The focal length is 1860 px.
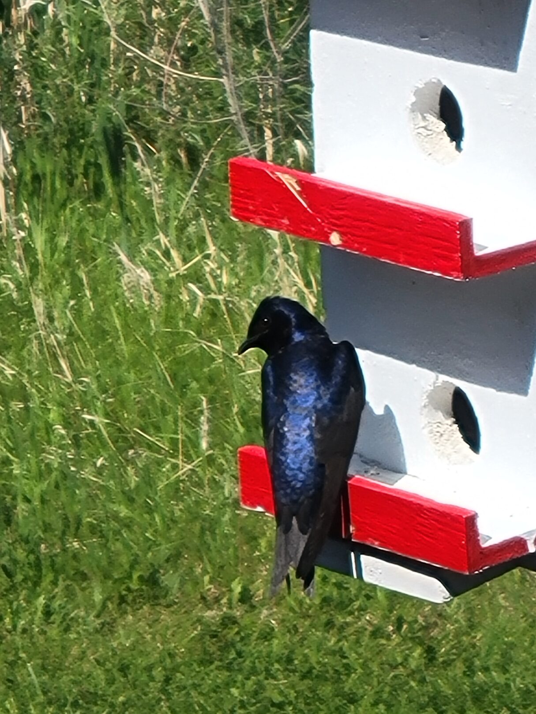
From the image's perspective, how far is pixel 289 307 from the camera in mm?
4137

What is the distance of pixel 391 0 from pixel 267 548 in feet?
6.26

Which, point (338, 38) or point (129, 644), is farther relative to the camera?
point (129, 644)

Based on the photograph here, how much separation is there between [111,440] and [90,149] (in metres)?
1.48

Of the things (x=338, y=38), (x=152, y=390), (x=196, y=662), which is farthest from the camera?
(x=152, y=390)

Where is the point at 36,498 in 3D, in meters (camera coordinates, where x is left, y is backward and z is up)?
(0.66, -5.33, -0.41)

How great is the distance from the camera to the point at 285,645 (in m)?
4.72

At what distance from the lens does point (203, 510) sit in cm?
518

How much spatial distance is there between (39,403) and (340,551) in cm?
188

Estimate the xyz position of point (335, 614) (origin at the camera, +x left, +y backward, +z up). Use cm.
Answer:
(-17, -482, -67)

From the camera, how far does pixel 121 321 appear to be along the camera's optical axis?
19.4ft

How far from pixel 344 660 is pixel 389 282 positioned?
1.24 meters

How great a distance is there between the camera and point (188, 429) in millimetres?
5441

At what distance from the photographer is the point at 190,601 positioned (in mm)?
4984

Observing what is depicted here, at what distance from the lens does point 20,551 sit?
520 cm

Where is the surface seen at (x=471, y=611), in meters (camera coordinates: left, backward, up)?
(-0.53, -4.80, -0.66)

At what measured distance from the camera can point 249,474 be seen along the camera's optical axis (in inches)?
158

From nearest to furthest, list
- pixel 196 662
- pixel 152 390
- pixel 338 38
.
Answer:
pixel 338 38, pixel 196 662, pixel 152 390

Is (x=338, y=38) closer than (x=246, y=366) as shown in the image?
Yes

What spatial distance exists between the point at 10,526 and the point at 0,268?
1385 millimetres

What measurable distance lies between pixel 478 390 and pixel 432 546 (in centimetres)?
38

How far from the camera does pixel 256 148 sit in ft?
20.1

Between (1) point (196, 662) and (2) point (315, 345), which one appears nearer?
(2) point (315, 345)
